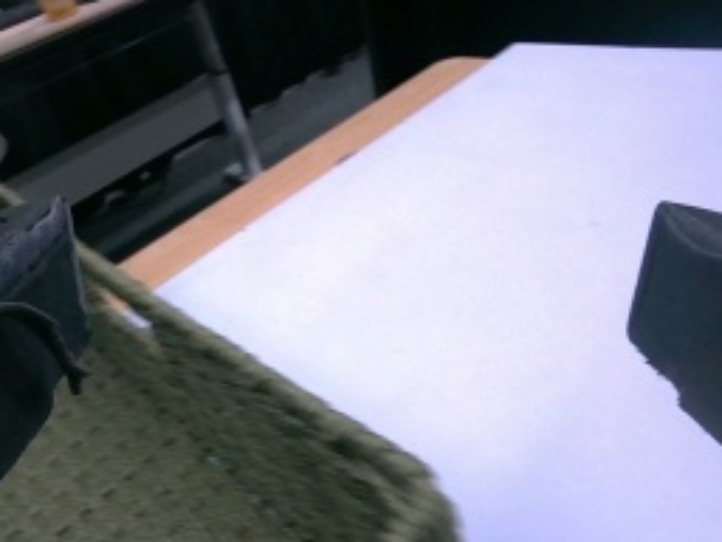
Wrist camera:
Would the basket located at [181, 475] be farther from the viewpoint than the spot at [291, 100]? No
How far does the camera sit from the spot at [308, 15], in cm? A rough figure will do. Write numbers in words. Two hundred twenty-seven centimetres
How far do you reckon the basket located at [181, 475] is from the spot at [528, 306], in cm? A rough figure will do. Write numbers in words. Twenty-one centimetres
